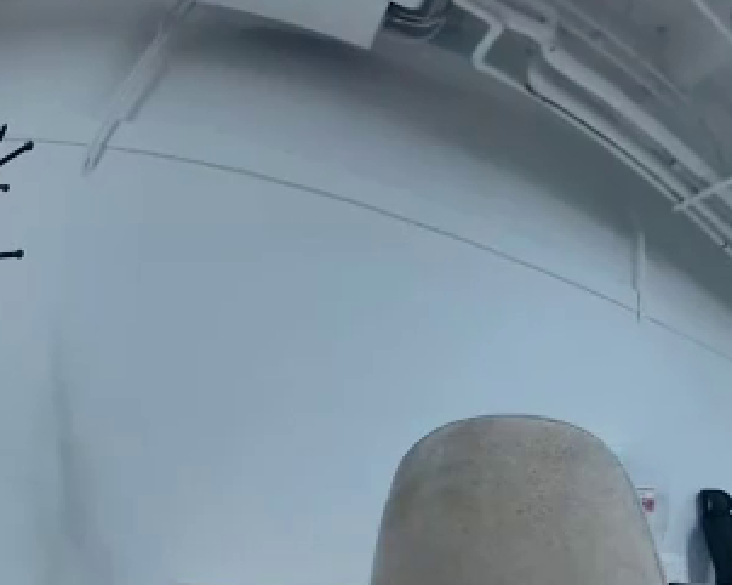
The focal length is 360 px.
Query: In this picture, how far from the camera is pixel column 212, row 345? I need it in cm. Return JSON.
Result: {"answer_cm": 140.1}
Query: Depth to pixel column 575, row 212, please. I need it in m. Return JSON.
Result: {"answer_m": 2.079}
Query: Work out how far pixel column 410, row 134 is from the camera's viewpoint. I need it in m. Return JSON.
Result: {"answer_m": 2.003}
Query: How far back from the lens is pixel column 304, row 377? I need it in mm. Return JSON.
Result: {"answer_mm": 1397}
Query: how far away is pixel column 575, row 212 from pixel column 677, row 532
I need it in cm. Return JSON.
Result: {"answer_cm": 211.7}
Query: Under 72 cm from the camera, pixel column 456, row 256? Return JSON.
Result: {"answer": false}
